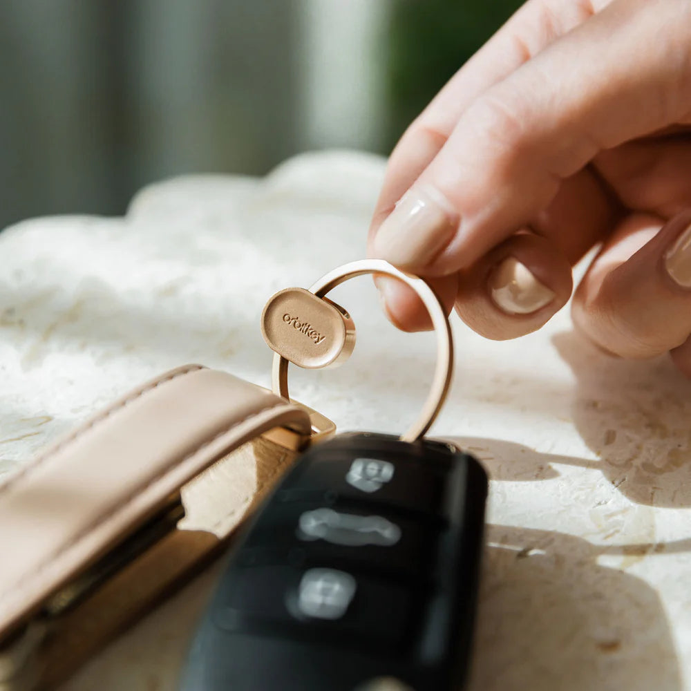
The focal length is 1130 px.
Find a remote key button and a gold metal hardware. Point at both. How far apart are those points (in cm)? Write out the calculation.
Remote key button: at (316, 604), depth ≈ 14.6 cm
Gold metal hardware: at (330, 325), depth ≈ 19.3 cm
Difference in the image plane ≈ 3.7 cm
Depth difference = 19.3 - 14.6 = 4.7 cm
Straight-line distance = sqrt(difference in the image plane^2 + depth difference^2) = sqrt(3.7^2 + 4.7^2) = 6.0 cm
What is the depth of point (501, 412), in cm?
22.1
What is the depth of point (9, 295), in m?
0.258
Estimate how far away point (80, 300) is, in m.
0.258
